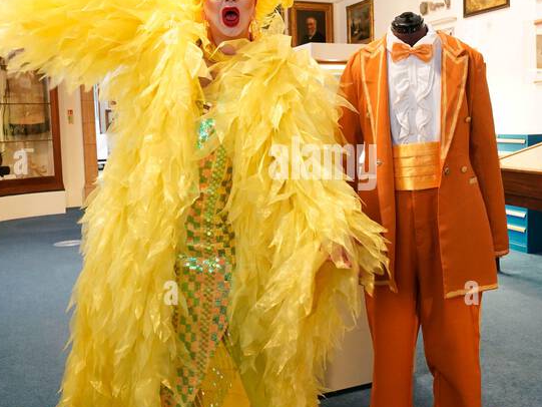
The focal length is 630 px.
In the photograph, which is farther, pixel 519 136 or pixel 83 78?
pixel 519 136

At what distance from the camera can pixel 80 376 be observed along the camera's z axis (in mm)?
2142

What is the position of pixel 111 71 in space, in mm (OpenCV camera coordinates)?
(-489, -409, 2017)

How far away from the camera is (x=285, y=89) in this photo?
1.90 m

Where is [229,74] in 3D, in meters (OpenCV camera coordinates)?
(-0.12, -0.39, 1.95)

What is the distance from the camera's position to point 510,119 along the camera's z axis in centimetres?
674

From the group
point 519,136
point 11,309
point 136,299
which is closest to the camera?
point 136,299

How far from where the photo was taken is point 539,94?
6.27 m

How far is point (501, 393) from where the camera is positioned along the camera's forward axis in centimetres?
283

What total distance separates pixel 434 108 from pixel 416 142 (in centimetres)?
12

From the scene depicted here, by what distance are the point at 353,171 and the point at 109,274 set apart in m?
0.84

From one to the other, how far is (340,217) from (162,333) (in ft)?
2.05

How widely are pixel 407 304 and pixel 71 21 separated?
1.34m

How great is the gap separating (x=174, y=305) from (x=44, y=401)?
1.45m

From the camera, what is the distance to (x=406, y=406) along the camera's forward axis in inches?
80.0

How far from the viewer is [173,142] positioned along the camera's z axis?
1.86 meters

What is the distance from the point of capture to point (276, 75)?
1918 mm

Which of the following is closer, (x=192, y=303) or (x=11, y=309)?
(x=192, y=303)

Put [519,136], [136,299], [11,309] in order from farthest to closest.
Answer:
[519,136], [11,309], [136,299]

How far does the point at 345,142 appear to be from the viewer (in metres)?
2.10

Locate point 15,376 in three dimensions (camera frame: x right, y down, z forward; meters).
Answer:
(-1.29, 0.89, 3.34)

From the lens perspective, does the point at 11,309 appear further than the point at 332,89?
Yes

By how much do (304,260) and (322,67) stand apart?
63 cm
